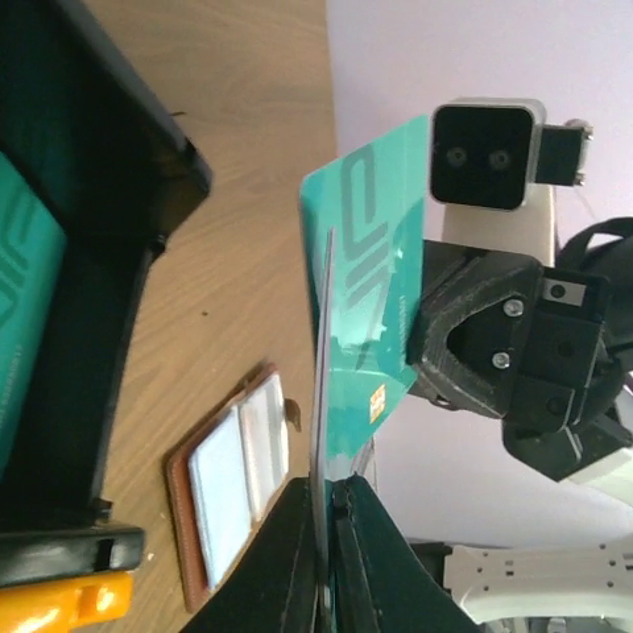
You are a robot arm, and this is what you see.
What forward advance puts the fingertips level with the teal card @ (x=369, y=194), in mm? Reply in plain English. To be level with the teal card @ (x=369, y=194), the gripper must still advance 44 millimeters.
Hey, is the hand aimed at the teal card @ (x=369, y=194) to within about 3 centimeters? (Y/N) N
